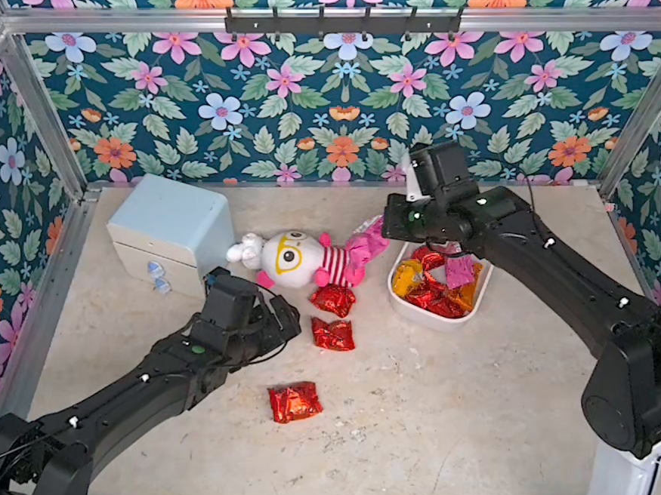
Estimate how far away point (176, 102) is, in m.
1.101
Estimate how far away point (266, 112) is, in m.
1.121
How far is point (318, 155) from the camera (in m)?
1.203
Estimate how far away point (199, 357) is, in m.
0.647
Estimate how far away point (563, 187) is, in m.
1.241
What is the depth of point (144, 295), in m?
1.052
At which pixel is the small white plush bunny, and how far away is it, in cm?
(247, 250), 105.6 cm
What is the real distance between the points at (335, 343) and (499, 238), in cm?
42.4
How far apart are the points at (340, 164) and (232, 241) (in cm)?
32.3
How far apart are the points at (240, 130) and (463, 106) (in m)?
0.457
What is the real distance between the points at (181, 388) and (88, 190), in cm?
80.7
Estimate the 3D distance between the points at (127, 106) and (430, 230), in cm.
68.8
